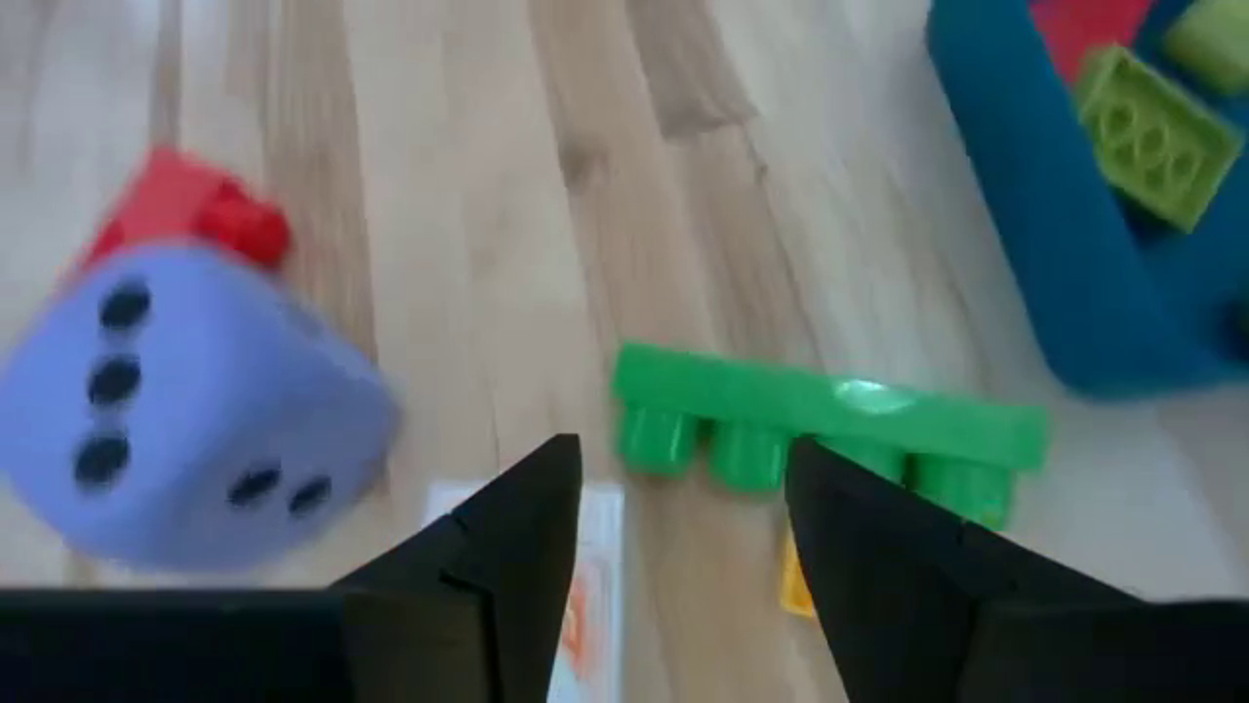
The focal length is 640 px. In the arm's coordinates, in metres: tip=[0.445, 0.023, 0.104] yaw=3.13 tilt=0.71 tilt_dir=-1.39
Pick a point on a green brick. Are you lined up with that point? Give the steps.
Green brick: pixel (1168, 147)
Where the gripper would land if lowered straight down: (710, 517)
Offset right in the picture ≈ 0.149 m
Offset up in the picture ≈ 0.108 m
Picture right, in the arm's axes = (cos(yaw), sin(yaw)) = (cos(3.13), sin(3.13)) = (-1.000, 0.012)
Picture up, in the arm's axes = (-sin(yaw), cos(yaw)) = (-0.012, -1.000)
Move = offset right · picture right + offset up · picture up = 0.149 · (-1.000, 0.012) + 0.108 · (-0.012, -1.000) = (-0.150, -0.106) m
Goal = tip + move = (0.445, 0.023) + (-0.150, -0.106) = (0.295, -0.083) m
Length of the move = √((-0.150)² + (-0.106)²) = 0.184 m
Lined up (within 0.02 m)? 0.184 ≥ 0.02, so no
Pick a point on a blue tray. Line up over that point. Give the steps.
Blue tray: pixel (1134, 289)
Where the gripper would land if lowered straight down: (710, 517)
Offset right in the picture ≈ 0.110 m
Offset up in the picture ≈ 0.049 m
Picture right, in the arm's axes = (cos(yaw), sin(yaw)) = (cos(3.13), sin(3.13)) = (-1.000, 0.012)
Picture up, in the arm's axes = (-sin(yaw), cos(yaw)) = (-0.012, -1.000)
Move = offset right · picture right + offset up · picture up = 0.110 · (-1.000, 0.012) + 0.049 · (-0.012, -1.000) = (-0.111, -0.048) m
Goal = tip + move = (0.445, 0.023) + (-0.111, -0.048) = (0.334, -0.025) m
Length of the move = √((-0.111)² + (-0.048)²) = 0.121 m
Lined up already (within 0.02 m)? 0.121 ≥ 0.02, so no
